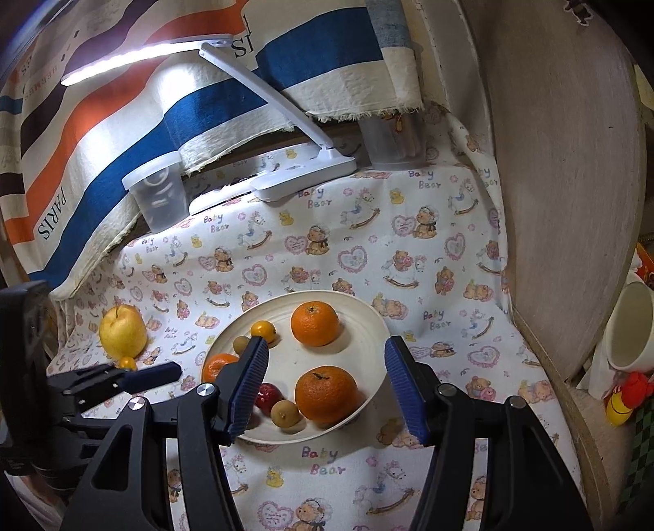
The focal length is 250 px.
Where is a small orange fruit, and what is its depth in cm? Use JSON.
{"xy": [314, 321], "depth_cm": 24.3}
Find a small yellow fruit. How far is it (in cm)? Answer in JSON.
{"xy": [264, 329], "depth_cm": 27.0}
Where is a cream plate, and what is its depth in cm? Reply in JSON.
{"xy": [357, 351], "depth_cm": 24.1}
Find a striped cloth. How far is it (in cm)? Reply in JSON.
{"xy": [359, 63], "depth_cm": 16.5}
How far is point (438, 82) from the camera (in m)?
0.238
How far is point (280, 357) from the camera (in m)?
0.255
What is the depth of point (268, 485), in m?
0.140
